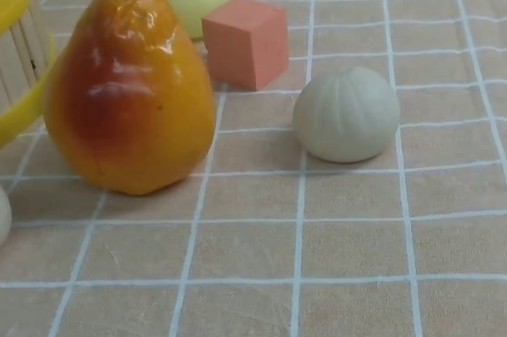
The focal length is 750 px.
- So how far away from us is the cream bun in this picture (cm)?
- 34.5 centimetres
- From this photo, how wide is the cream bun (cm)?
- 5.0 centimetres
